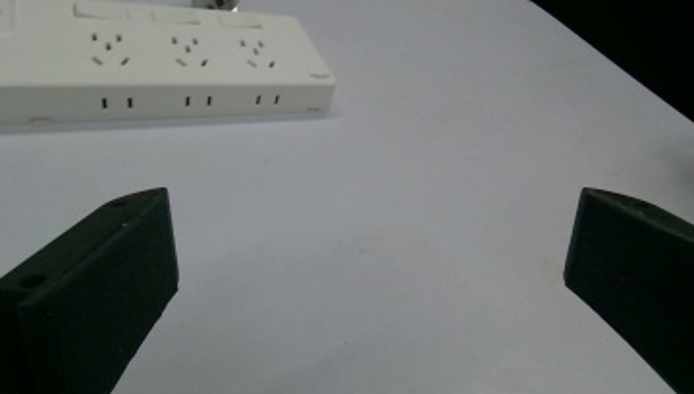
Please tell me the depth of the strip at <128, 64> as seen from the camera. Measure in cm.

23.4cm

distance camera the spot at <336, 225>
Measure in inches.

9.3in

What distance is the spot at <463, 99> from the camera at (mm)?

375mm

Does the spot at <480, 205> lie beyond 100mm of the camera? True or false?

True

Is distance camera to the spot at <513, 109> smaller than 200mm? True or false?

False

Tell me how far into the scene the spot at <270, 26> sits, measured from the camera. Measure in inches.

12.1in

